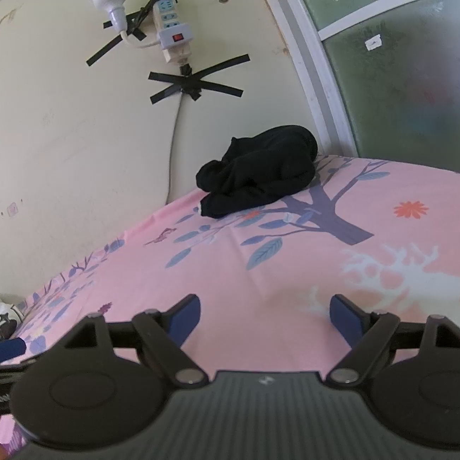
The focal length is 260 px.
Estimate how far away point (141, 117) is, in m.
0.458
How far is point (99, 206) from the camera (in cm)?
48.2
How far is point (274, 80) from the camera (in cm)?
52.8
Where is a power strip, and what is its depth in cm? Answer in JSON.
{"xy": [174, 34], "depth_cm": 36.8}
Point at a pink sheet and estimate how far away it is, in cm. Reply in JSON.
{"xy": [414, 241], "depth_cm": 18.2}
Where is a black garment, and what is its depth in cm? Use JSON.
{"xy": [269, 166], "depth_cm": 35.1}
